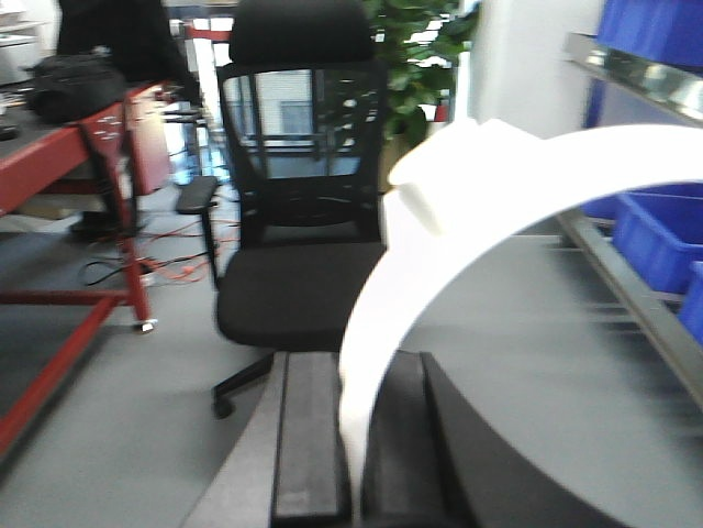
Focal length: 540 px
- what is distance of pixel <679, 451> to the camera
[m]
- approx. 1.392 m
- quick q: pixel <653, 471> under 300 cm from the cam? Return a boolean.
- true
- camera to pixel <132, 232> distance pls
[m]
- approx. 1.693 m
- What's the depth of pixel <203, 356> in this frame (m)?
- approx. 1.761 m
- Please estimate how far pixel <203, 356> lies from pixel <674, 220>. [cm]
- approx. 150.2 cm
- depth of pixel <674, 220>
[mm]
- approx. 1626 mm
